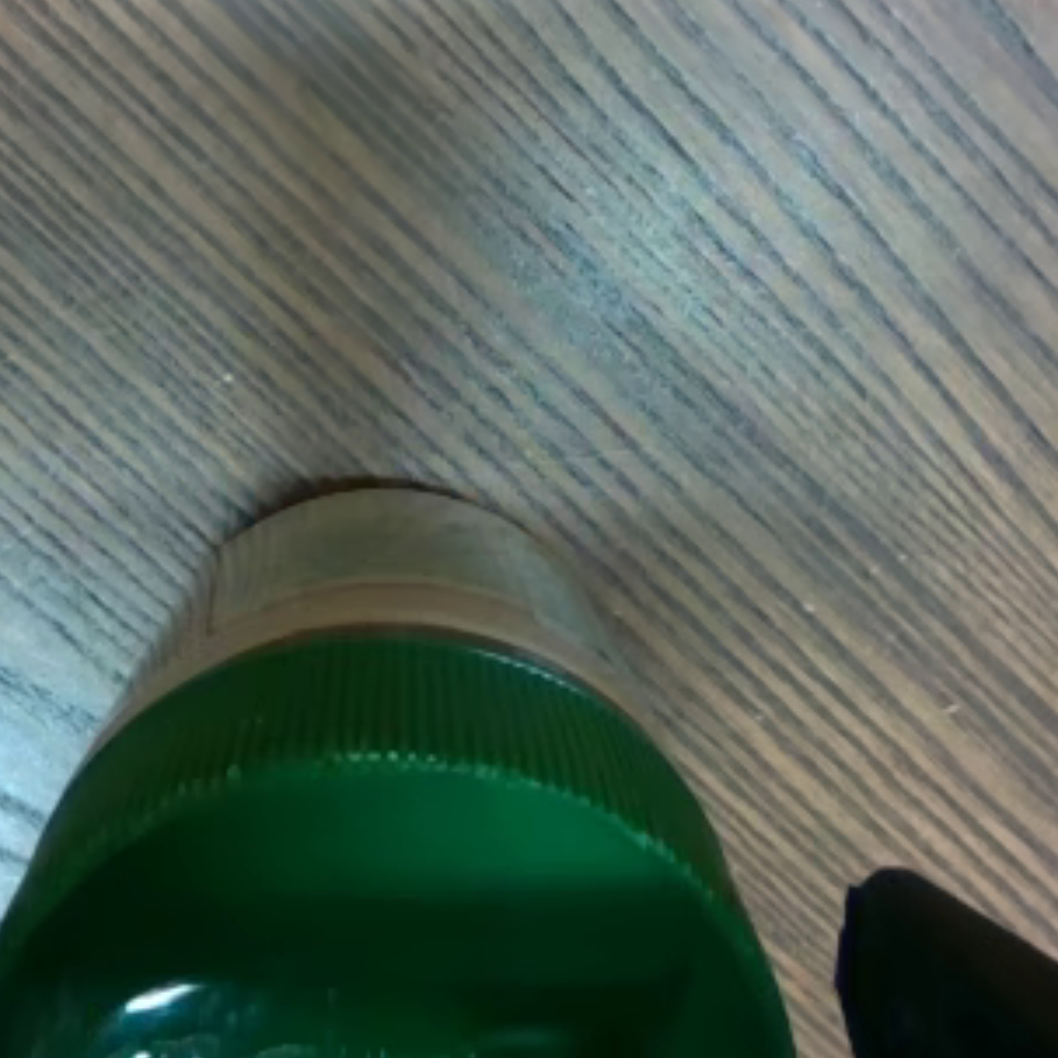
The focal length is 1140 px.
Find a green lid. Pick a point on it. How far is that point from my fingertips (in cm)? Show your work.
Where the fingertips would meet: at (409, 925), depth ≈ 9.5 cm
Green lid: at (378, 927), depth ≈ 8.4 cm
Forward = object depth - fingertip depth = 8.4 - 9.5 = -1.1 cm
Right of the fingertips ≈ -0.2 cm
Down from the fingertips ≈ -0.4 cm
Total distance = √(forward² + right² + down²) = √((-1.1)² + (-0.2)² + (-0.4)²) = 1.2 cm
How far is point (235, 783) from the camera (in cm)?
8.1
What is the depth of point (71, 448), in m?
0.160
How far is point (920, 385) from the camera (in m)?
0.160
